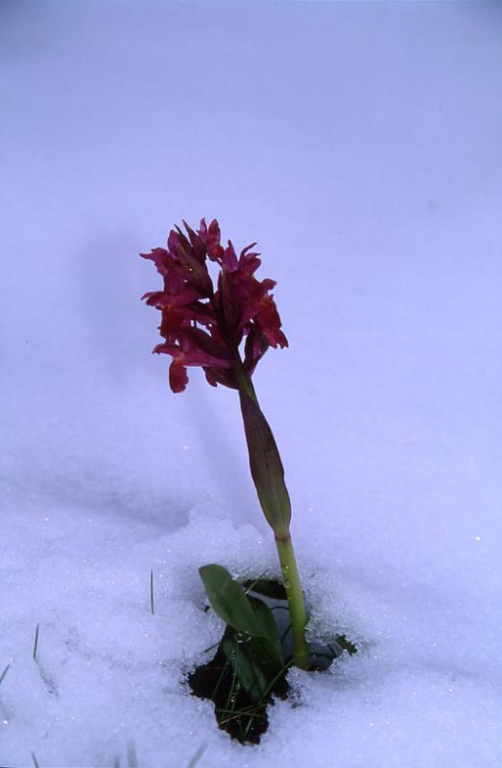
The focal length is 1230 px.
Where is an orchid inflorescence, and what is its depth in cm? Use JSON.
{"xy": [222, 361], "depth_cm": 40.1}
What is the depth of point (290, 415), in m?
0.540
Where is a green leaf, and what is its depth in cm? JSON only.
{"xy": [266, 466], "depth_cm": 40.9}
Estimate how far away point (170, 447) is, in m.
0.532
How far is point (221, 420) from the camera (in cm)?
54.3
